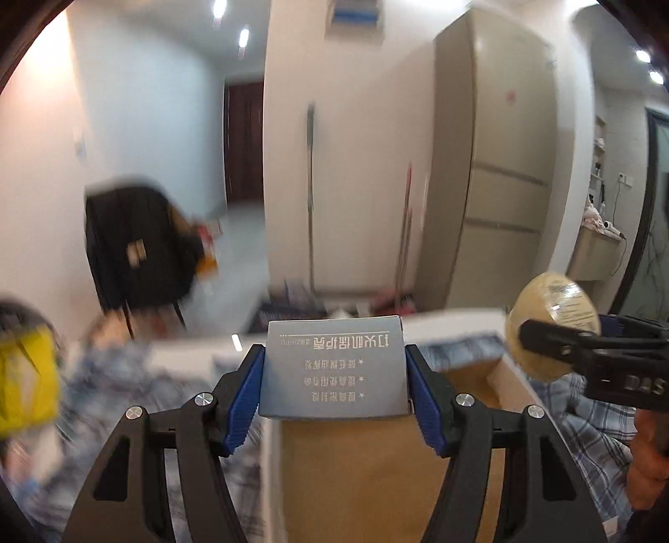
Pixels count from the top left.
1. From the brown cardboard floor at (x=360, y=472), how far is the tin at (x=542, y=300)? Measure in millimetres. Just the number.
186
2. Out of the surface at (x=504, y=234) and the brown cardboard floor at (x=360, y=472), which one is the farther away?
surface at (x=504, y=234)
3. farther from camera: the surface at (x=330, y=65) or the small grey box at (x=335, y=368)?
surface at (x=330, y=65)
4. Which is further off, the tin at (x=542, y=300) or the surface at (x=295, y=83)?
surface at (x=295, y=83)
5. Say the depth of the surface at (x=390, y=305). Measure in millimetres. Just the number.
1499
